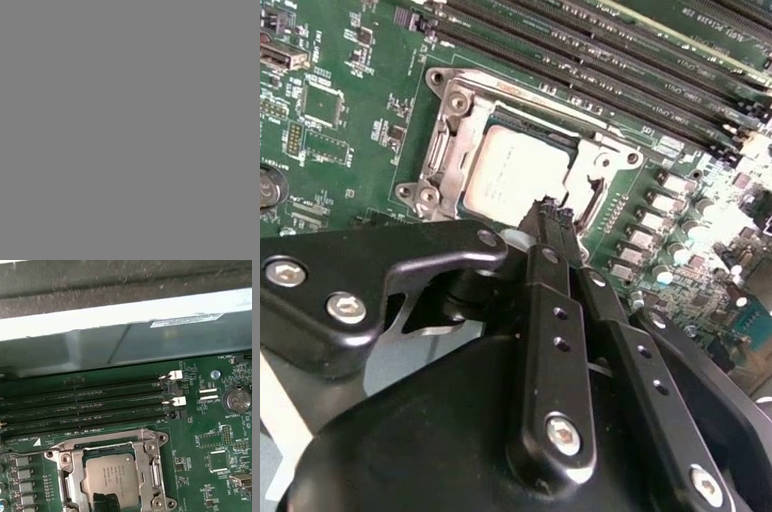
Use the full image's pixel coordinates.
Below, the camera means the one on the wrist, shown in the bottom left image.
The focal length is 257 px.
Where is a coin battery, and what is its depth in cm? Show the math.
Location: (238, 400)
Opposite edges: (223, 404), (250, 396)
Size in the image = sqrt((250 - 223)**2 + (404 - 396)**2) = 28 px
Actual size ~ 2.3 cm
Distance = focal length * actual size / size in the image = 257 * 2.3 / 28 = 21.1 cm
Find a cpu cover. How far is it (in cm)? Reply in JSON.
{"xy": [153, 453], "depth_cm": 20.8}
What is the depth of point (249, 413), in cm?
21.6
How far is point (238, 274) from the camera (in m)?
0.06
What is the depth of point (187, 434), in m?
0.21
